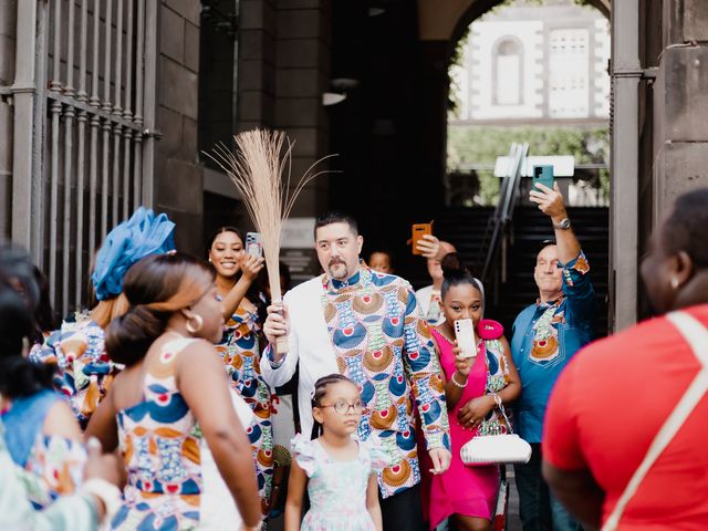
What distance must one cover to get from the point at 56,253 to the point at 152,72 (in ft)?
4.42

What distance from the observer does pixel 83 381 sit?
3900 mm

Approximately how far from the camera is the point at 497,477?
17.5 ft

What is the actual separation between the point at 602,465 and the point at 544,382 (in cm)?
308

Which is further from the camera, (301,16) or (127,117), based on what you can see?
(301,16)

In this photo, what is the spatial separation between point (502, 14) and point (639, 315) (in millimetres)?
47454

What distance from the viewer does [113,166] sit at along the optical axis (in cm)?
630

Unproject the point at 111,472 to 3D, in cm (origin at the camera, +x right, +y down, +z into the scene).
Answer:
(-59, 50, 255)

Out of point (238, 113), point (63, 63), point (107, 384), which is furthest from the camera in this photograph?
point (238, 113)

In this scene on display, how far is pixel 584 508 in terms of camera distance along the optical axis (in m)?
2.52

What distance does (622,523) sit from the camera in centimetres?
238

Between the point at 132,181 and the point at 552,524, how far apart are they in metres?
3.32

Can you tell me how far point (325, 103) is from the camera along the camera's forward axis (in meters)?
12.8

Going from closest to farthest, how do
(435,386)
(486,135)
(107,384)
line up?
1. (107,384)
2. (435,386)
3. (486,135)

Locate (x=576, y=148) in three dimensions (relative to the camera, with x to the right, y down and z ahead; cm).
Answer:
(869, -455, 4100)

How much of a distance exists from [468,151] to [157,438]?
1755 inches

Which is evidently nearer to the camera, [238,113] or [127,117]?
[127,117]

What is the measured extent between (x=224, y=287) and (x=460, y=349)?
5.01 feet

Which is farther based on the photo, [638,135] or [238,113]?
[238,113]

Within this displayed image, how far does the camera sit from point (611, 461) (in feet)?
7.59

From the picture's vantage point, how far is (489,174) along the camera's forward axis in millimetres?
36719

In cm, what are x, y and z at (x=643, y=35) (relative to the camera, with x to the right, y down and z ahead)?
(167, -133, 608)

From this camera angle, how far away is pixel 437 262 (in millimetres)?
7395
